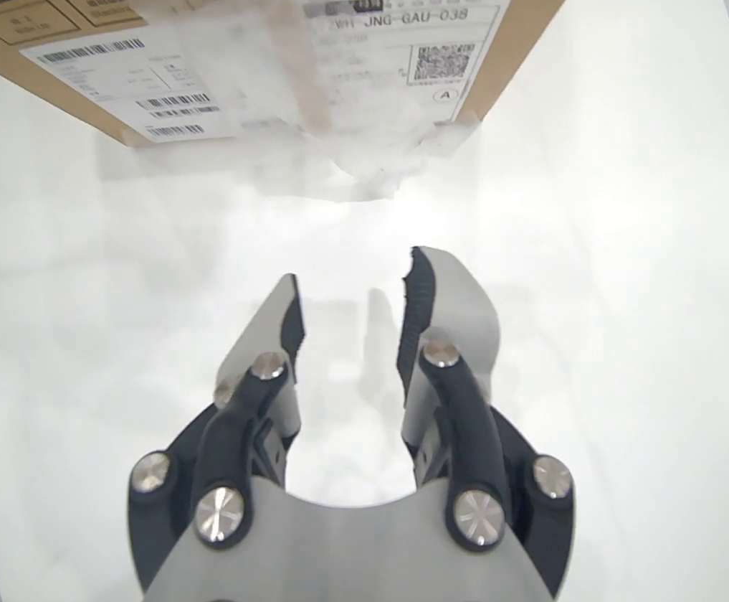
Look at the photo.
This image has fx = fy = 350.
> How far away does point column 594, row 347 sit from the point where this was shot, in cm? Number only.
21
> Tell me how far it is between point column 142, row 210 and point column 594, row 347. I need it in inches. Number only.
12
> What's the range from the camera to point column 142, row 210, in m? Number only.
0.22
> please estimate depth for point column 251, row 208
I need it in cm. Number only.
21
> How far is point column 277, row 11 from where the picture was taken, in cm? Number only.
11
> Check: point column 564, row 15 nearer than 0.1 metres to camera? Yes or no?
no
